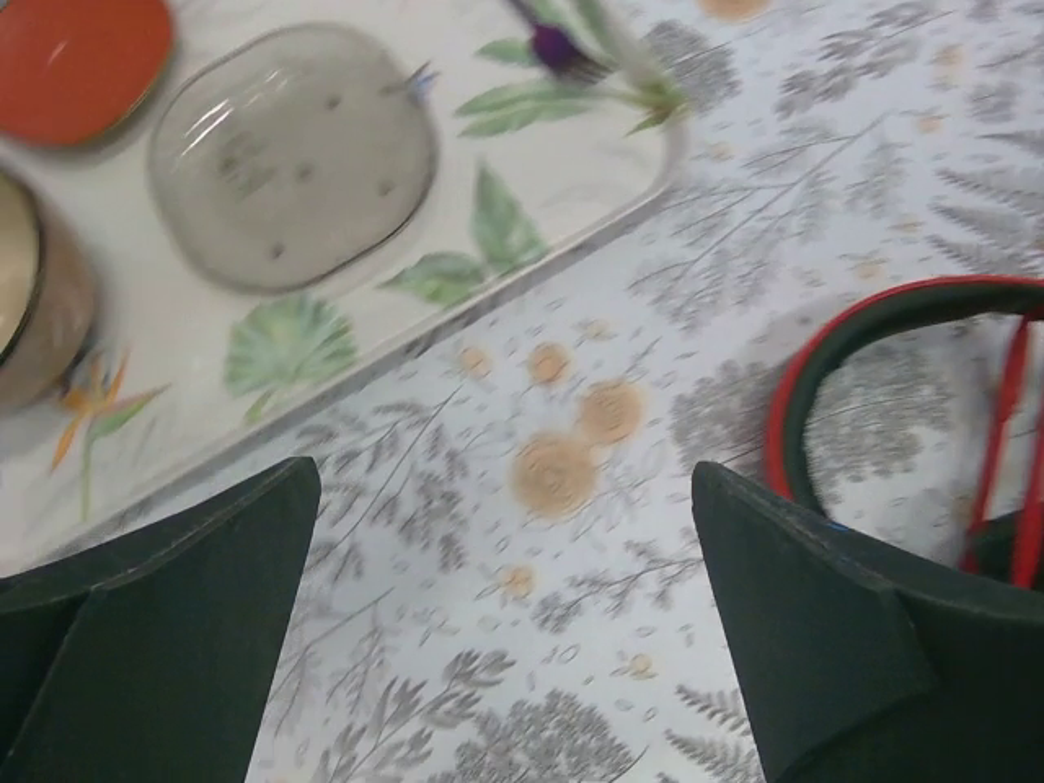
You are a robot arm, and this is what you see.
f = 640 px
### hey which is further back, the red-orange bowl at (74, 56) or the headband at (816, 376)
The red-orange bowl

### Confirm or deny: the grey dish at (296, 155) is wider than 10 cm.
Yes

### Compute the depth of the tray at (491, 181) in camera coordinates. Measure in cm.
~33.4 cm

